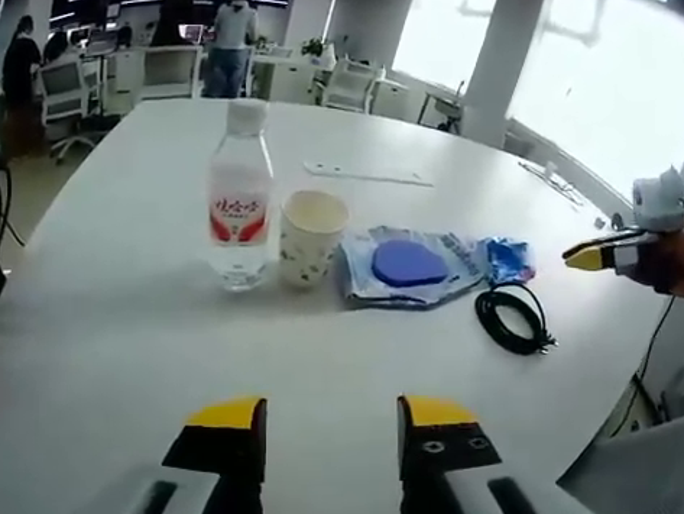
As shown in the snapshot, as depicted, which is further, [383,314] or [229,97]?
[229,97]

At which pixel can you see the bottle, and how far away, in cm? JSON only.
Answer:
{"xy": [239, 196], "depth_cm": 21.9}

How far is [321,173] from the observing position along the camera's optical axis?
540 mm

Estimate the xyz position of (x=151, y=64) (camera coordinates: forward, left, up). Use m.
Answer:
(1.359, 1.186, 1.227)

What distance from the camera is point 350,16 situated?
4839mm

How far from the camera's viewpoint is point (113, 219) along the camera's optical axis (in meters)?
0.313

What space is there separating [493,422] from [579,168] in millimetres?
2703

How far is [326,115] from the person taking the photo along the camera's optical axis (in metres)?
0.935

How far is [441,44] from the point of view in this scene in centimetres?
322.0

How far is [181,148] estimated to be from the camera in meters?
0.510

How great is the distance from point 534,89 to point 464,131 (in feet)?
5.650

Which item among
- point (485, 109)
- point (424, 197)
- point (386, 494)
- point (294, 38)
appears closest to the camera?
point (386, 494)

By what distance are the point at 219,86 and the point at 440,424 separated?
2909 millimetres

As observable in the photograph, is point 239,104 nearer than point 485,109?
Yes

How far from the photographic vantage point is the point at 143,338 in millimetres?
214

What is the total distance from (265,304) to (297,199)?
0.357 ft

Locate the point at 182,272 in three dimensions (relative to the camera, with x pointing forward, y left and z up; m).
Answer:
(0.282, 0.162, -0.016)

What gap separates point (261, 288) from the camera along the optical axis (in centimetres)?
29.5
